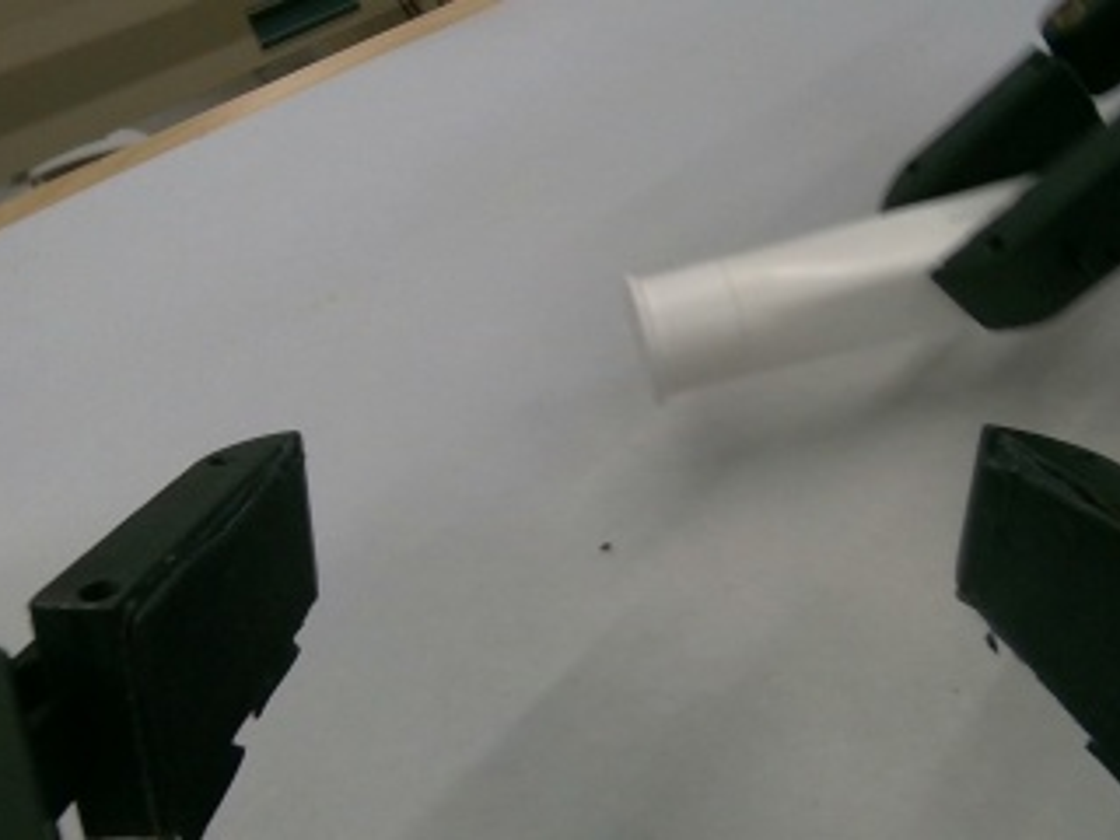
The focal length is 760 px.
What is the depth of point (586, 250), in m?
0.240
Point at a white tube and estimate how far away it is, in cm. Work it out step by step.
Pixel: (827, 292)
Endpoints: (824, 232), (854, 347)
Size in the image = √((854 − 824)² + (347 − 232)²) = 119 px
Real size ≈ 2.3 cm
Distance = focal length × real size / size in the image = 760 × 2.3 / 119 = 14.7 cm
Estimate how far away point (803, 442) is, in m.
0.172
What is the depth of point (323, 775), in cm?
13.7
